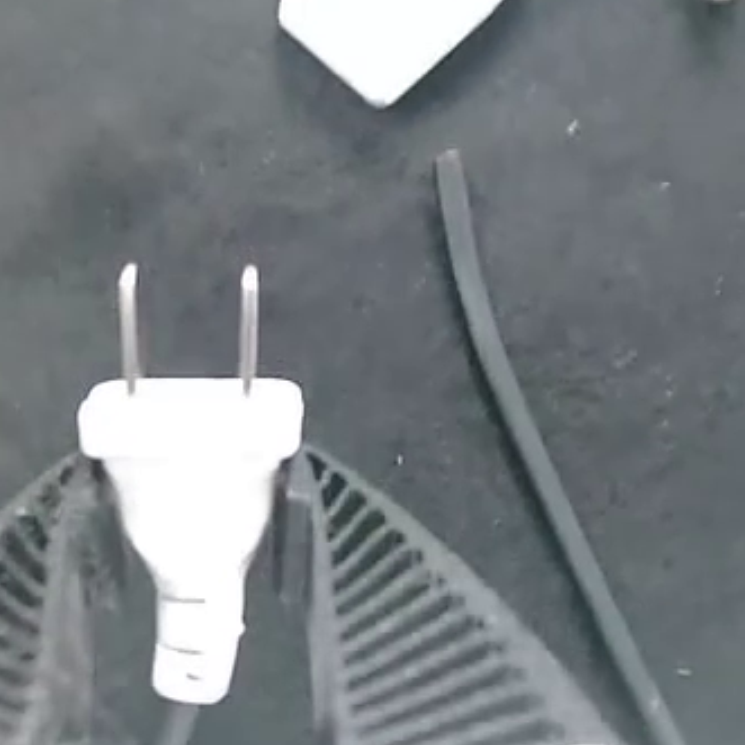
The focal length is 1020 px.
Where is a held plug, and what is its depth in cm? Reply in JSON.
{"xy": [190, 426], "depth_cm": 11.8}
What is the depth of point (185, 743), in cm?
16.8
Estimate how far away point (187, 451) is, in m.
0.12
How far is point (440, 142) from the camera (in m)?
0.20
